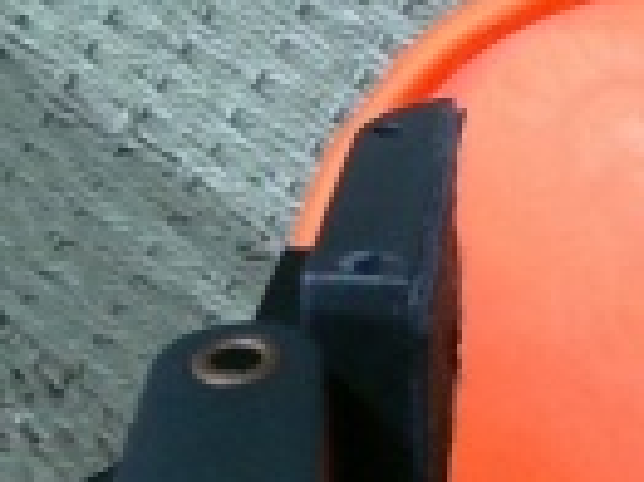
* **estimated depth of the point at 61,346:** 287 millimetres
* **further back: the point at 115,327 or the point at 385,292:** The point at 115,327
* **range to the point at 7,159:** 308 millimetres
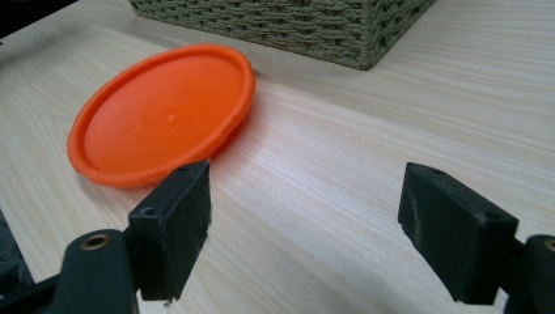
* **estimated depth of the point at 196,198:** 83 millimetres
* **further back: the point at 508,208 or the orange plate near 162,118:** The orange plate near 162,118
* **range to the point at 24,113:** 302 millimetres
